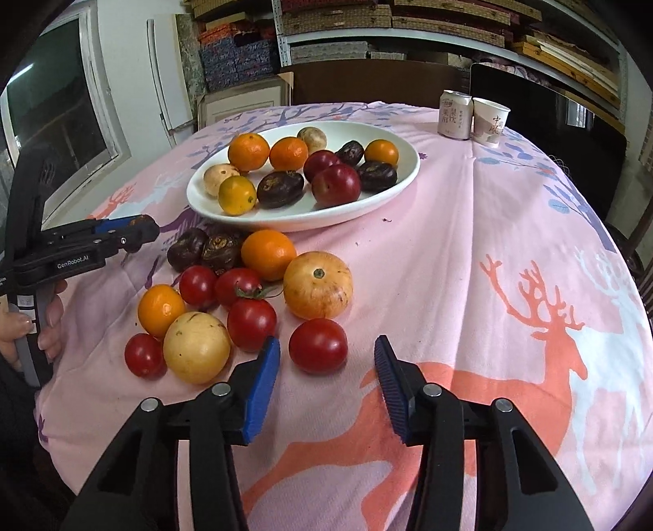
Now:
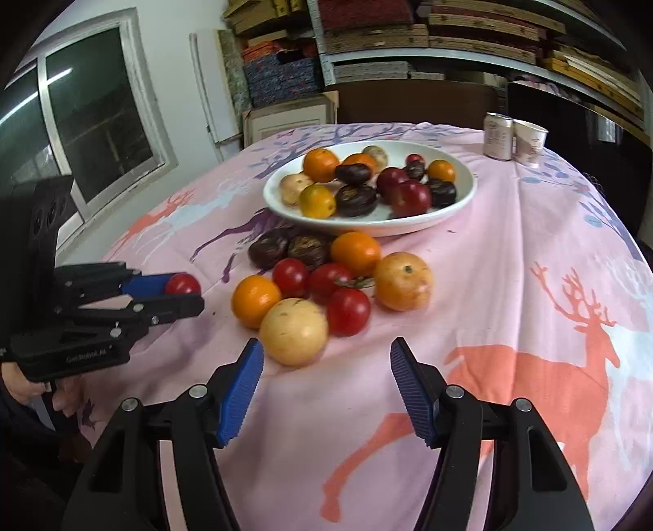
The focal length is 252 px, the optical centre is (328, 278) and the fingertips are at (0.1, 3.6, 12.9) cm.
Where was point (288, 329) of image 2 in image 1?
[184, 350]
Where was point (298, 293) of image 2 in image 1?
[204, 303]
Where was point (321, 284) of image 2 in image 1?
[226, 293]
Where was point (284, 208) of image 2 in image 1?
[204, 204]
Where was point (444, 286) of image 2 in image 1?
[369, 288]
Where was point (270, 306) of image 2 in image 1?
[171, 322]
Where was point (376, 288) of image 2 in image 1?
[284, 296]
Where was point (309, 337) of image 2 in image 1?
[207, 357]
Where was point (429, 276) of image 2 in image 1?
[345, 280]
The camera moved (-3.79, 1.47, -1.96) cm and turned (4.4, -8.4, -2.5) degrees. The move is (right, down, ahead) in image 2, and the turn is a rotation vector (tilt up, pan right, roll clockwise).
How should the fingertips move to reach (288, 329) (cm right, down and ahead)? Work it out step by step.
In image 1: (184, 350)
Lens distortion: too large to triangulate
Depth: about 14.1 cm
Right of the camera = (x - centre x) * depth / focal length = (288 - 328) * 14.1 / 252 = -2.2 cm
Down from the camera = (y - centre y) * depth / focal length = (329 - 278) * 14.1 / 252 = 2.9 cm
Offset = (right, down, depth) - fingertips = (-2.2, 2.9, 14.1) - (0.1, 3.6, 12.9) = (-2.3, -0.7, 1.2) cm
Between the fingers? maybe
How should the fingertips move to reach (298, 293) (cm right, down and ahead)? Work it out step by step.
In image 1: (204, 303)
Lens distortion: too large to triangulate
Depth: about 18.4 cm
Right of the camera = (x - centre x) * depth / focal length = (298 - 328) * 18.4 / 252 = -2.2 cm
Down from the camera = (y - centre y) * depth / focal length = (293 - 278) * 18.4 / 252 = 1.1 cm
Offset = (right, down, depth) - fingertips = (-2.2, 1.1, 18.4) - (0.1, 3.6, 12.9) = (-2.3, -2.5, 5.5) cm
Between the fingers? no
